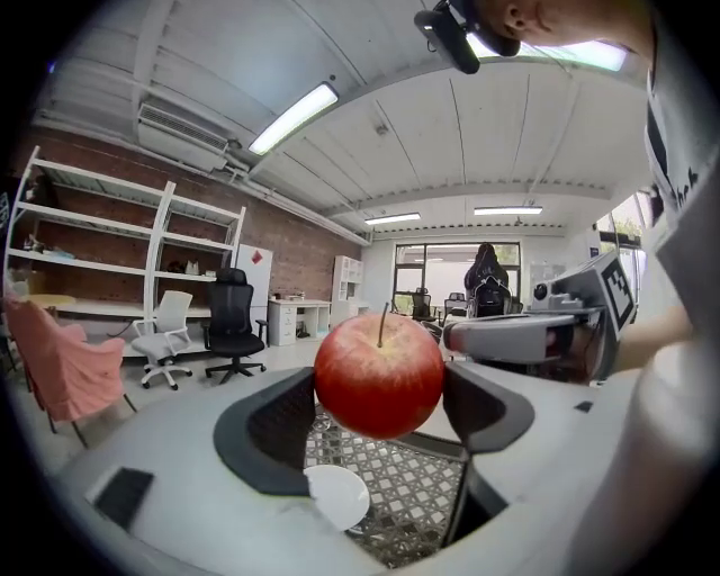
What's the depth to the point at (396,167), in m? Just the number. 2.02
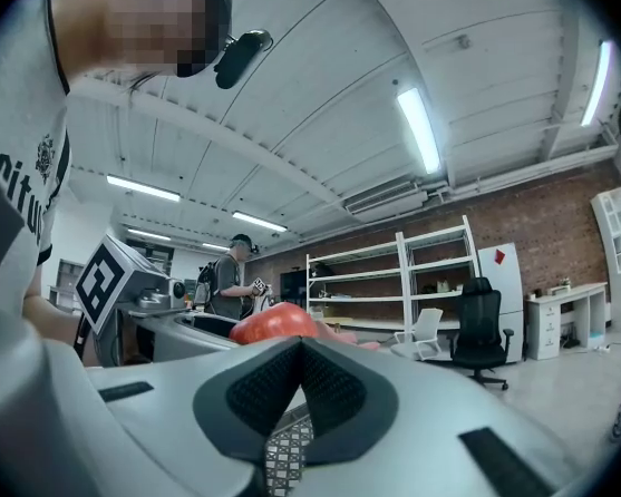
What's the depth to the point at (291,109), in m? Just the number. 1.30
